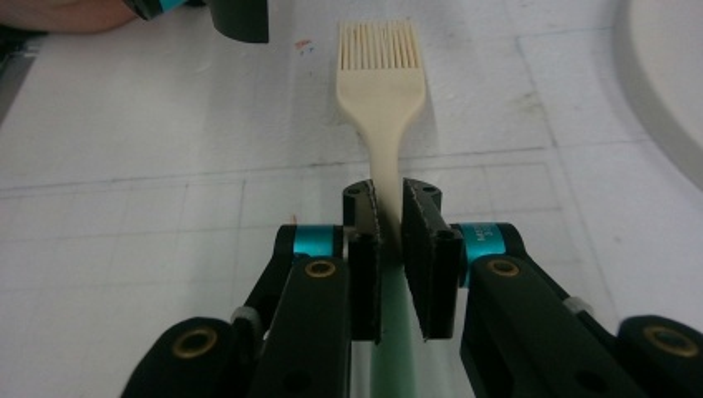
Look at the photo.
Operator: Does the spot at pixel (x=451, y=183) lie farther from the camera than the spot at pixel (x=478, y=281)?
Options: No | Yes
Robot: Yes
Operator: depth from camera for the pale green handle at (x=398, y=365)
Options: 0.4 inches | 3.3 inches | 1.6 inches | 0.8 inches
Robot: 3.3 inches
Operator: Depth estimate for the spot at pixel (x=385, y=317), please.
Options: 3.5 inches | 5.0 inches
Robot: 3.5 inches
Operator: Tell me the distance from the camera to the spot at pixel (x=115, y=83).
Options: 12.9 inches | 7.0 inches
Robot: 7.0 inches
